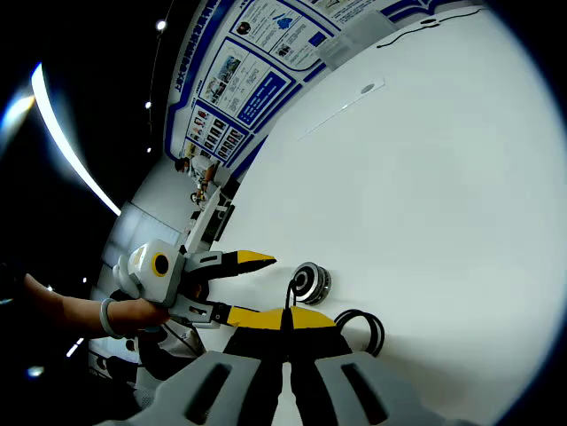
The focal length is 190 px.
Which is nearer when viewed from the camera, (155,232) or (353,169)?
(353,169)

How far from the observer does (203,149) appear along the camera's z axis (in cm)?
330.8

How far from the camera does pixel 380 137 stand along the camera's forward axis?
21.5cm

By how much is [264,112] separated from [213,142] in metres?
1.295

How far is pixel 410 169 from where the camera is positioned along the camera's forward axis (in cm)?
15.3

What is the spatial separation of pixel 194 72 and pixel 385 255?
116.61 inches

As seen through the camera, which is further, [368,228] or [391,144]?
[391,144]

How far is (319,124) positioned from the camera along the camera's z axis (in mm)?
432

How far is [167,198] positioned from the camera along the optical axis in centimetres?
386.7

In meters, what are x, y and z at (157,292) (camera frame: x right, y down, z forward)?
(-0.145, 0.081, 0.161)

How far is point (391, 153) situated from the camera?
186mm

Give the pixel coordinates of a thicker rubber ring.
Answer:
[375, 332]

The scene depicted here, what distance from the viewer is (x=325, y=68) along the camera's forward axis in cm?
153.1

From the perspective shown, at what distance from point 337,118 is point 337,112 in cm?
3.9

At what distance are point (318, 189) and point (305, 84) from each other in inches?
84.61

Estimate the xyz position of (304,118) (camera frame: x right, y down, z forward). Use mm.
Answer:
(60, -351, 586)

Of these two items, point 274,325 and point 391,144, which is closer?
point 274,325

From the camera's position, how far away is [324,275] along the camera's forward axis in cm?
16.9
